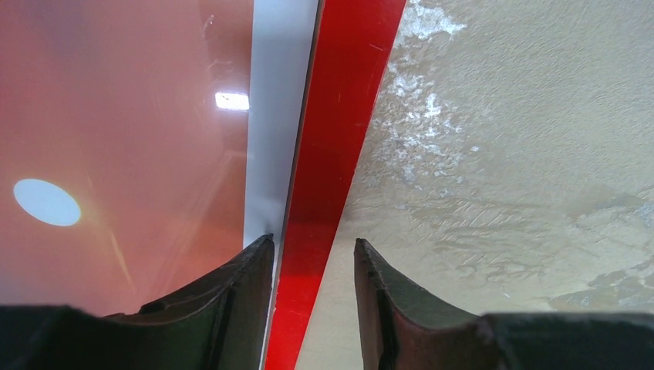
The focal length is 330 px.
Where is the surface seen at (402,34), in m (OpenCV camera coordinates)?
(0.022, -0.048, 0.104)

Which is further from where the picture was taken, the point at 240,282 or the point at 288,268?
the point at 288,268

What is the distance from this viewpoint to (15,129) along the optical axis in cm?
11.6

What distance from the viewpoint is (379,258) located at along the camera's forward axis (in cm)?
11.4

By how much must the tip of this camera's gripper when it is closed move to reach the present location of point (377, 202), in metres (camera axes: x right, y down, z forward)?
(0.028, -0.018, 0.002)

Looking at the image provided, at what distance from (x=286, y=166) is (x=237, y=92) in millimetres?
33

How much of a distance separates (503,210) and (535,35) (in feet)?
0.260

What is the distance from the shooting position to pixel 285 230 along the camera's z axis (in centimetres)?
13.9

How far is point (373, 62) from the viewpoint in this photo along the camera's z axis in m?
0.096

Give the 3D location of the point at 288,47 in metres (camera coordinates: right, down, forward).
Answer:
(-0.013, -0.042, 0.098)

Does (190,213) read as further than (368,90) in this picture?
Yes

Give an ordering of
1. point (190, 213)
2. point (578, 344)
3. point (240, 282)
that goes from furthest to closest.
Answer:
point (190, 213) > point (240, 282) > point (578, 344)

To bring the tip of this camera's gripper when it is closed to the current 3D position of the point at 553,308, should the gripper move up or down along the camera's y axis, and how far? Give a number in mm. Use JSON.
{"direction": "down", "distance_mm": 55}

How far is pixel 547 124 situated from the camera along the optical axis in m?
0.126

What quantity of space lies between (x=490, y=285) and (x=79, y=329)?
206 millimetres

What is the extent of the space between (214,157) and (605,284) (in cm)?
23.2

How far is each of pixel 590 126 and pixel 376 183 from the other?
85 millimetres

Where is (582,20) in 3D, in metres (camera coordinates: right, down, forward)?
(0.078, -0.052, 0.102)

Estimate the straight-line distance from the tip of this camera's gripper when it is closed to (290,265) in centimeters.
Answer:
1.7

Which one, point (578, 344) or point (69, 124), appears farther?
point (69, 124)

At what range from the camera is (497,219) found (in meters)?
0.159

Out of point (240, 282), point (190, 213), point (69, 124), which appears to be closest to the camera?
point (240, 282)

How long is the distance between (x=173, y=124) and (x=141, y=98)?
12 millimetres

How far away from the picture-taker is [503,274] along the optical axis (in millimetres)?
189

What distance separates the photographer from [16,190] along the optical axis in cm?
13.4

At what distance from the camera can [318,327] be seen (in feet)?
0.741

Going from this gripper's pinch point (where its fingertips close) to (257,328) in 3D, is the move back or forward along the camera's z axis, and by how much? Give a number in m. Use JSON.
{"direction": "back", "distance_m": 0.038}
